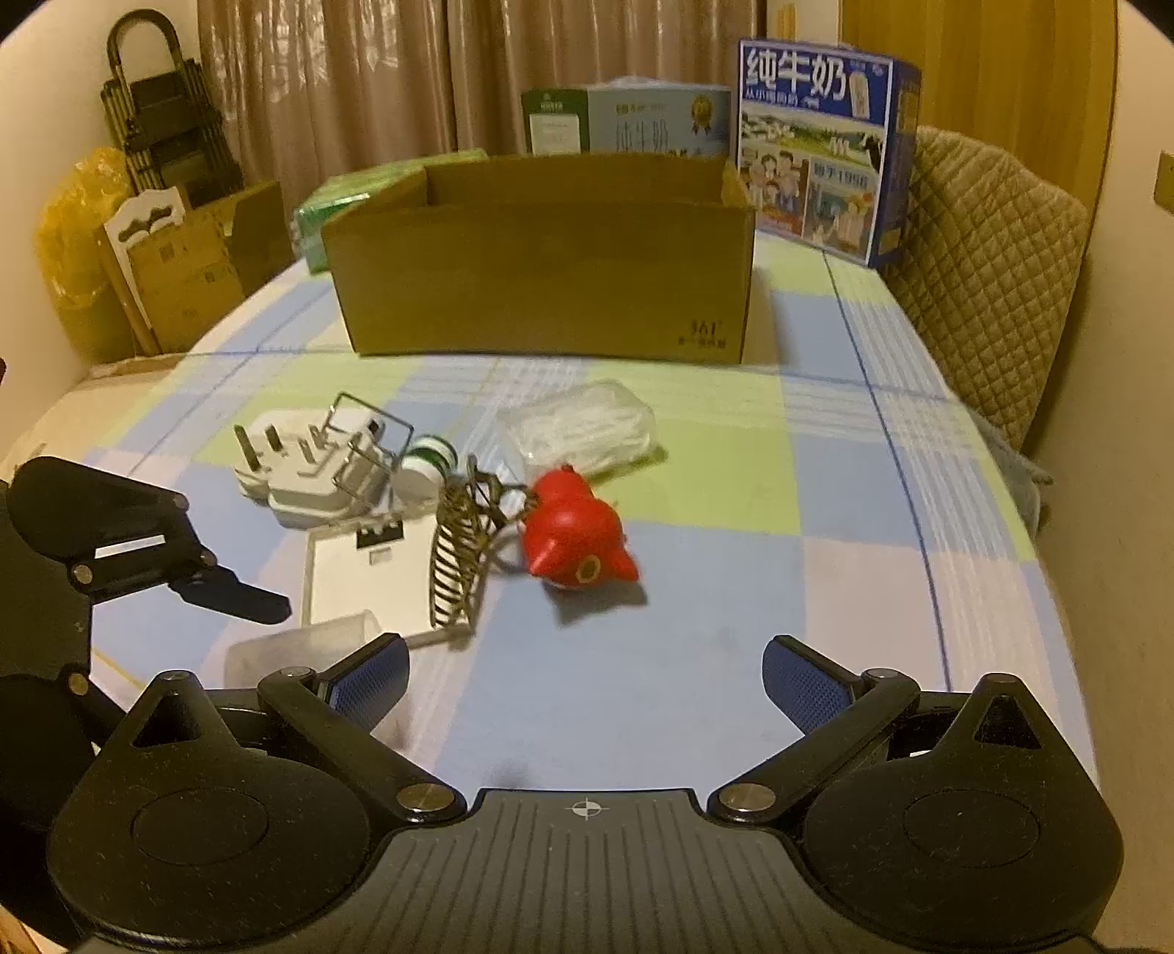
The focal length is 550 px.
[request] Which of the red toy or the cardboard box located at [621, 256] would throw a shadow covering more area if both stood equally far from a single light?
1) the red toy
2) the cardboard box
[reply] 2
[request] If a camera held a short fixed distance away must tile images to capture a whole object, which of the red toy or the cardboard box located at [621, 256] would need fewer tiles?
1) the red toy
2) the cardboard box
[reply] 1
